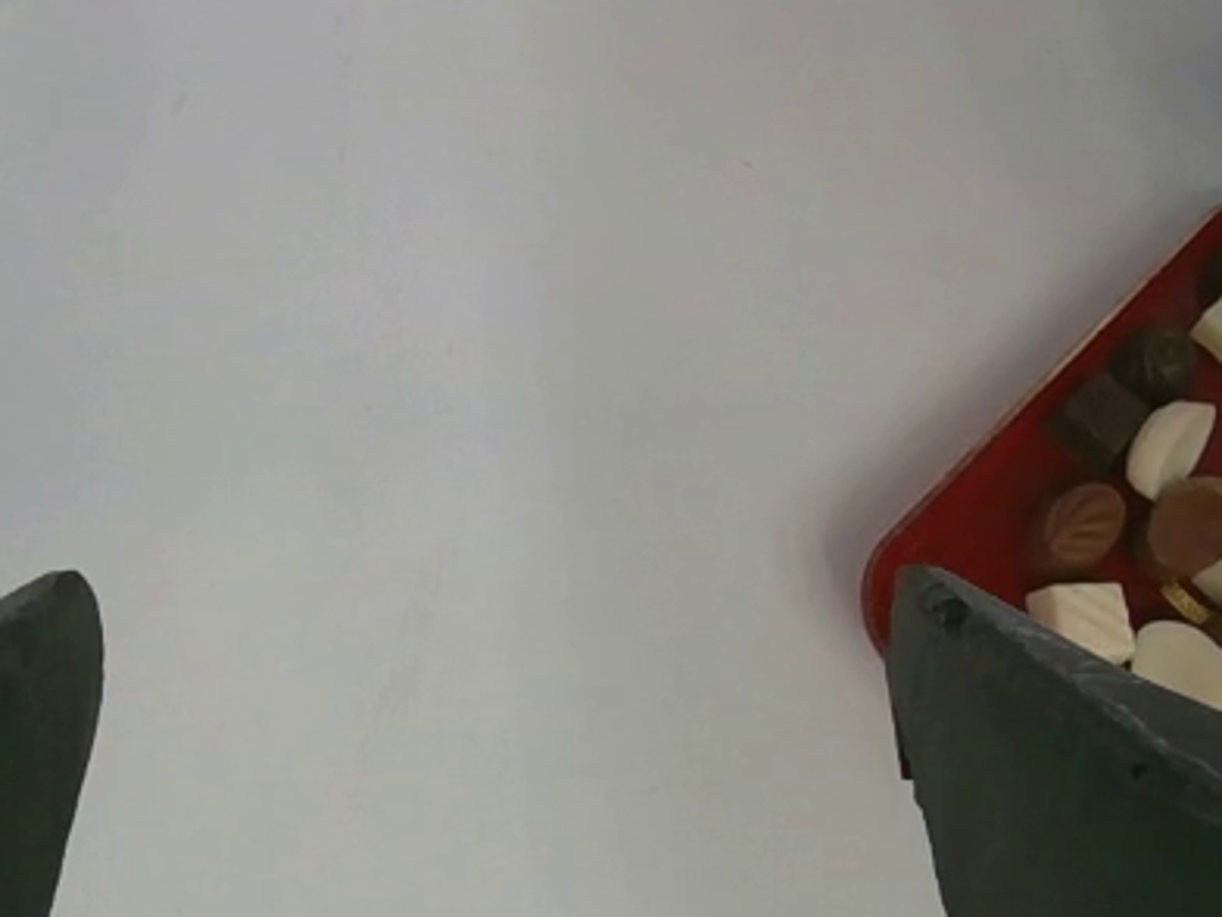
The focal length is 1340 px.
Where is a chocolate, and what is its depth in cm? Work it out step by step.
Position in the image: (1080, 522)
Opposite edges: (1037, 570), (1116, 490)
Size in pixels = sqrt((1116 - 1037)^2 + (570 - 490)^2) = 112 px
True size ≈ 3.8 cm
Distance from the camera = focal length * true size / size in pixels = 1340 * 3.8 / 112 = 45.5 cm
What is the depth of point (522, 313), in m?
0.461
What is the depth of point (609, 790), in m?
0.401
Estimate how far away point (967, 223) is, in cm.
48.7
